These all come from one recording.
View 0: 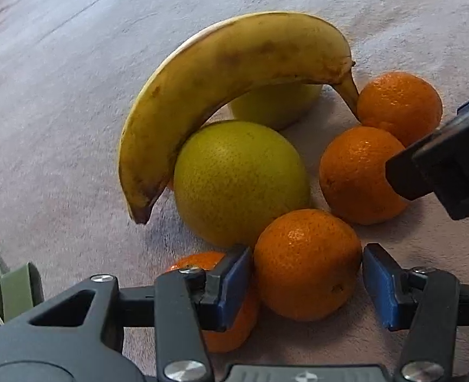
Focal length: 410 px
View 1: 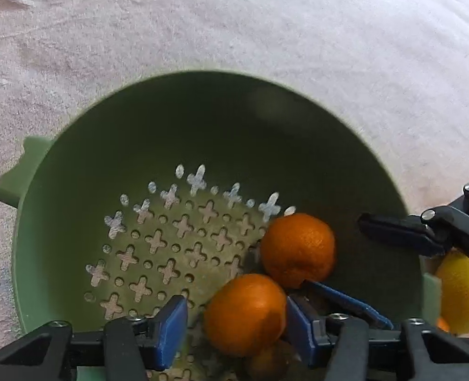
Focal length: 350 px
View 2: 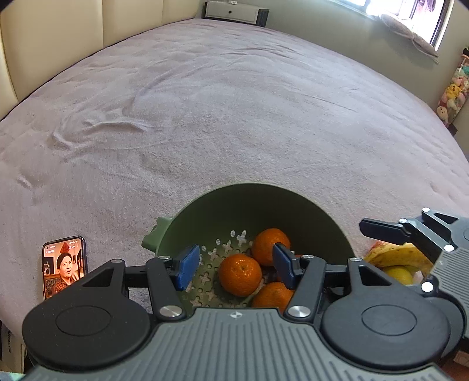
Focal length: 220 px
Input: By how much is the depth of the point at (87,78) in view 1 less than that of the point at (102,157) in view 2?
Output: 6.4 cm
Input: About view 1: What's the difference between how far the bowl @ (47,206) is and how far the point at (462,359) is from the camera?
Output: around 6.9 cm
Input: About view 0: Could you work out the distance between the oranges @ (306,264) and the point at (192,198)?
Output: around 6.7 cm
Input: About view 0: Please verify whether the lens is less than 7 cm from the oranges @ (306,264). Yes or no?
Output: no
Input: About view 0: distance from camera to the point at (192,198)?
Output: around 18.5 cm
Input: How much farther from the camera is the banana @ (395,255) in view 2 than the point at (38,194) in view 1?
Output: 9.4 cm
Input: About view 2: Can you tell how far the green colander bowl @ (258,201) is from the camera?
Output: around 24.2 cm
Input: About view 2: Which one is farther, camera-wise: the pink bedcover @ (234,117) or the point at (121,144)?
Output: the pink bedcover @ (234,117)
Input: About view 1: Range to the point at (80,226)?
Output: around 17.4 cm
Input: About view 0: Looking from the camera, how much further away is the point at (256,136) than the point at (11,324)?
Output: around 11.2 cm
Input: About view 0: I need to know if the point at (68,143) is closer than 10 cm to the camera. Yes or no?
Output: no
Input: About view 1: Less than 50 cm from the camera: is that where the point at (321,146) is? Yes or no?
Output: yes
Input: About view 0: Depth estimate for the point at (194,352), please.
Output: around 7.3 cm
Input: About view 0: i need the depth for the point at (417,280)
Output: around 10.0 cm
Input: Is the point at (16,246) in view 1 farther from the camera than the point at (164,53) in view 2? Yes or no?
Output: no
